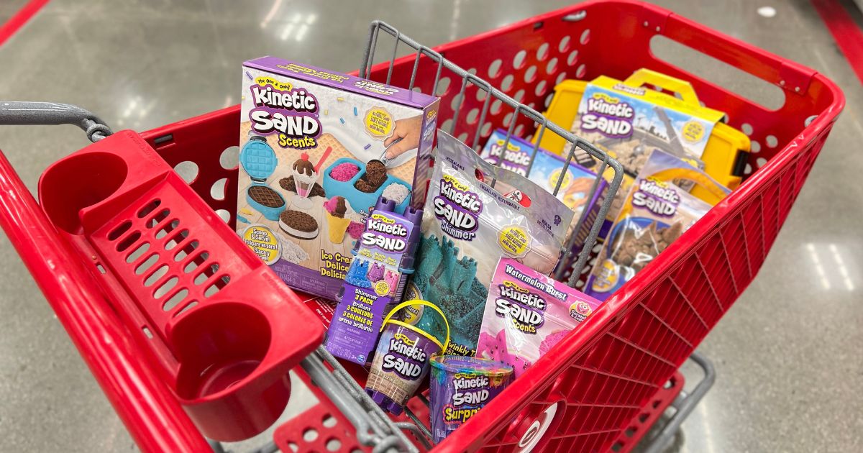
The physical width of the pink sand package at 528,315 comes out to 13 cm.
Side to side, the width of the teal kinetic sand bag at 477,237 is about 16 cm.
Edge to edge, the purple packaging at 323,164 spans 26 cm.
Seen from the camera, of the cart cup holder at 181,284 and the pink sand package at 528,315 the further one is the pink sand package.
